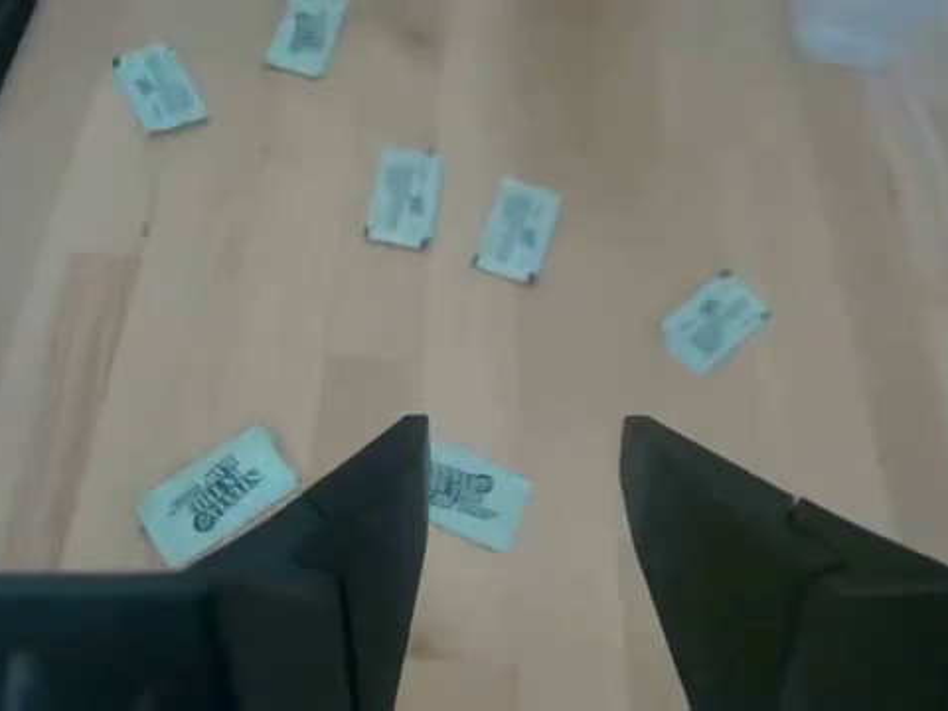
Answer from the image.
Where is the sachet at column 474, row 492 left-right relative to the gripper fingers, and how far? In cm, please. Answer: left by 0.3
Would the gripper still be short of the sachet at column 474, row 492 after advancing 7 cm in the direction it points? (Y/N) Answer: Y.
